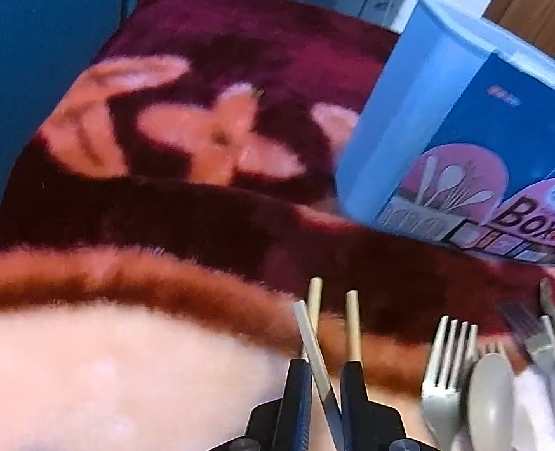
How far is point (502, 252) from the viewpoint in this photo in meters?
0.214

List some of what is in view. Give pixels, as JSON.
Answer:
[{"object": "white chopstick", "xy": [313, 351]}]

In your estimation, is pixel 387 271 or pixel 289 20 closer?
pixel 387 271

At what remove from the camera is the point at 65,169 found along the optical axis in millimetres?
189

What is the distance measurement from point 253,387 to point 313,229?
83 millimetres

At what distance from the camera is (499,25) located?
113.4 cm

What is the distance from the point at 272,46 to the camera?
309 millimetres

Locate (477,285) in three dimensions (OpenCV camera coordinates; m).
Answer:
(0.111, 0.032, 0.197)

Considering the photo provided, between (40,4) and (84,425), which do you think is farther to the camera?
(40,4)

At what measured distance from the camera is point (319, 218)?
19.8 cm

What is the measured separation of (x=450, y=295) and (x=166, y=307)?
0.139 metres

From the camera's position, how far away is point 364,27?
40.6 cm

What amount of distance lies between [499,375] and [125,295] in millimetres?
170

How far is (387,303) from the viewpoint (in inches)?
6.81

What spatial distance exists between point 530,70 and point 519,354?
0.472 ft

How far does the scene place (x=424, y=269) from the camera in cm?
19.4

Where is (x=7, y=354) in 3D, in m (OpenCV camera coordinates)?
(-0.108, 0.045, 0.121)
